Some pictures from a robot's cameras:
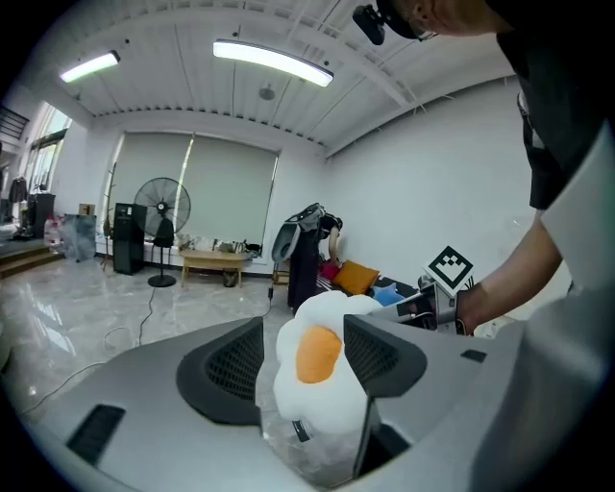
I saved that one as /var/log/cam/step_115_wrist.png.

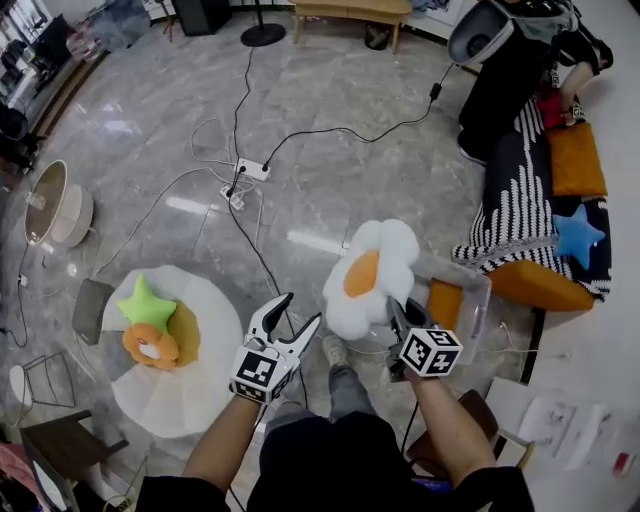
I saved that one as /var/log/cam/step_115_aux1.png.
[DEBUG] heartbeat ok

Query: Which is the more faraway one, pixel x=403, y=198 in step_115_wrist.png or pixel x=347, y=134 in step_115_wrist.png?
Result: Pixel x=347, y=134 in step_115_wrist.png.
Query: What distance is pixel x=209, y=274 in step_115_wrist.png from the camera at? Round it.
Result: About 223 cm.
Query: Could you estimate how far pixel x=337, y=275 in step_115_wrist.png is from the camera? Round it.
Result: About 184 cm.
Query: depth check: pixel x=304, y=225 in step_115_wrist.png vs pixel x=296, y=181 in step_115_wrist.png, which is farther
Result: Pixel x=296, y=181 in step_115_wrist.png.
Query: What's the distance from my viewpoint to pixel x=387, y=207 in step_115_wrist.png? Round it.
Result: About 154 cm.
